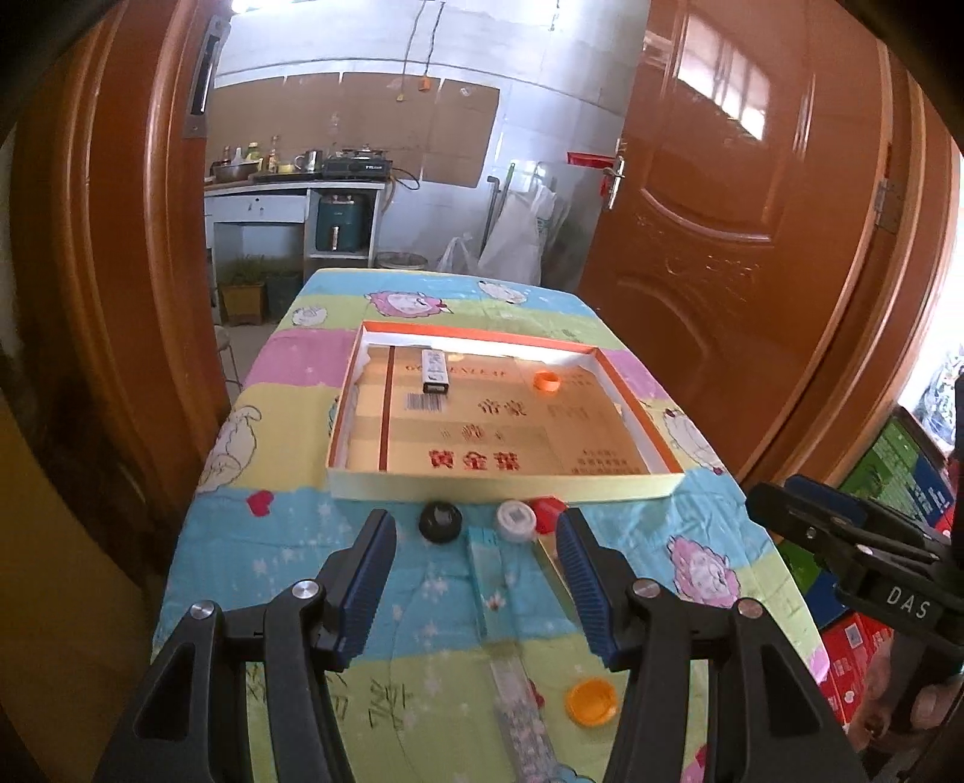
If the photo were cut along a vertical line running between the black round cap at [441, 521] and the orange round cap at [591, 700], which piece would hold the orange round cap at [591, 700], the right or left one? right
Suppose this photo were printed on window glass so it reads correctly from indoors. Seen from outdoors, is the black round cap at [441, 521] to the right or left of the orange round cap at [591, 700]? right
